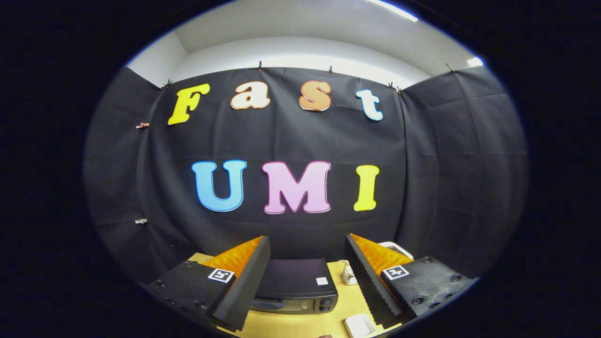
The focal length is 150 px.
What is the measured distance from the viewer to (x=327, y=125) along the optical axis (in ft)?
2.714

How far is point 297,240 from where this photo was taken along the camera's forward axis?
782 millimetres

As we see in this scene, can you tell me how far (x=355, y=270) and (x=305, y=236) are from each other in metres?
0.756

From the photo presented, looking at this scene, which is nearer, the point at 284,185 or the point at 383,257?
the point at 383,257

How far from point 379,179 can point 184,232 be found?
4.203ft

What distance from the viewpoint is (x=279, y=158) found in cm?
78.0

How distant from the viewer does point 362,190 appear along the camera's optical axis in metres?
0.848

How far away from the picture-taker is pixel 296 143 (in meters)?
0.794

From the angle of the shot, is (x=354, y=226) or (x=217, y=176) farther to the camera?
(x=354, y=226)

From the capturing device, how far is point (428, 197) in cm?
78.0

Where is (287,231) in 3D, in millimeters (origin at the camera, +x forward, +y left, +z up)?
(775, 96, -345)

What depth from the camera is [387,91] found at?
931 millimetres

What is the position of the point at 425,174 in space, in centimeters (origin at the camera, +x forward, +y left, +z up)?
(81.0, -82.0, 0.7)

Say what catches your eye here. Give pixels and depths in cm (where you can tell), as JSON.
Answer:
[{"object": "wooden table", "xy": [340, 320]}, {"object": "black toaster oven", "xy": [296, 285], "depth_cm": 33.1}]

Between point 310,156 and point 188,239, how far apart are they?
0.967m

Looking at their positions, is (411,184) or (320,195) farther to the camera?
(411,184)

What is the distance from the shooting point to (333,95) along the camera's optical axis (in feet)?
2.752

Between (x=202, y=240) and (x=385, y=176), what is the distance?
122.9 centimetres
